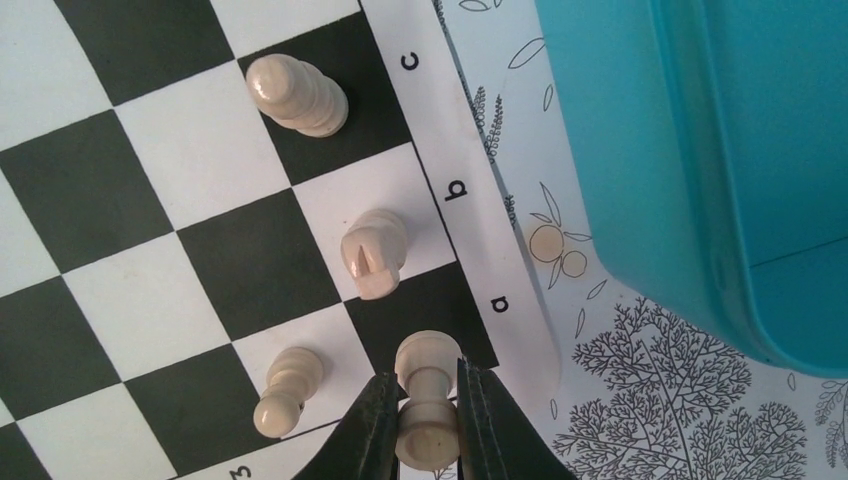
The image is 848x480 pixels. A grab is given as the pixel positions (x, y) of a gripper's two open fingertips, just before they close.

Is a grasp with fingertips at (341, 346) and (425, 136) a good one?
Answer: Yes

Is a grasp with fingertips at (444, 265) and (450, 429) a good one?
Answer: No

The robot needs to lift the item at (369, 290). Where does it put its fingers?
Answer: [[338, 183], [412, 297]]

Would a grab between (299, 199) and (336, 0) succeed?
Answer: Yes

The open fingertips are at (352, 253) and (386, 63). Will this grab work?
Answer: No

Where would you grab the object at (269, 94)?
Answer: [[286, 168], [351, 40]]

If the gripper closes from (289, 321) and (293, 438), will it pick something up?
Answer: Yes

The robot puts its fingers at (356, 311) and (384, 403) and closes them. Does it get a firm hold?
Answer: No

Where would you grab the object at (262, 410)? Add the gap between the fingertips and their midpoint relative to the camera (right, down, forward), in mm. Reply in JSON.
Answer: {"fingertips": [[235, 352], [349, 406]], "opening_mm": 38, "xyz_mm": [-40, 41, 128]}

